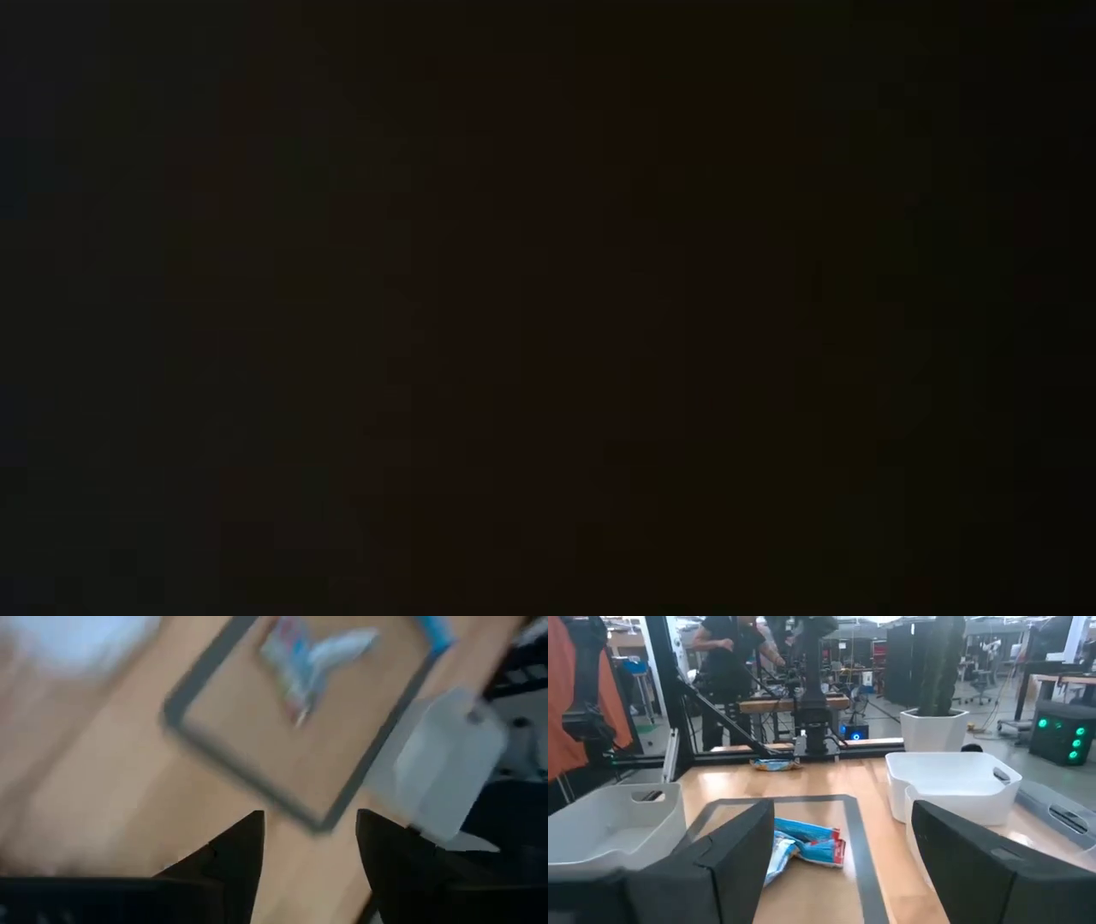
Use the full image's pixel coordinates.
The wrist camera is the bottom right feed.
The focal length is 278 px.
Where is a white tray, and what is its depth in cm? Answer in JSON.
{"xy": [950, 783], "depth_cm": 54.7}
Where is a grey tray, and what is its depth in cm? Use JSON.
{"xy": [607, 821], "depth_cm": 45.4}
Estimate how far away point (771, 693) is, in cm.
220.4
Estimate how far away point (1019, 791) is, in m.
0.50
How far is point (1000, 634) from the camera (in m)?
4.29
